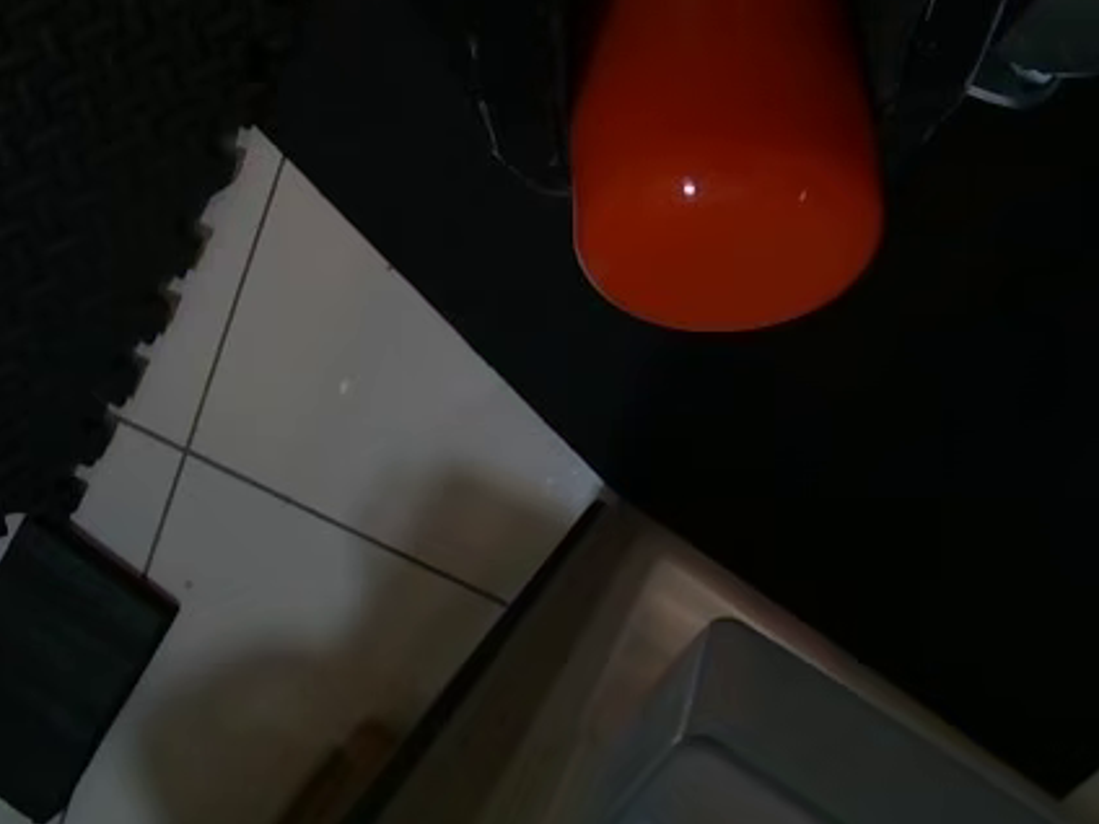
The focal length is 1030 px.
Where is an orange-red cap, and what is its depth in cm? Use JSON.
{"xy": [721, 136], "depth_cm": 6.8}
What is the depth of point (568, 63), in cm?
8.0
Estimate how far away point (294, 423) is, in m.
0.713
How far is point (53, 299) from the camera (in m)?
0.663
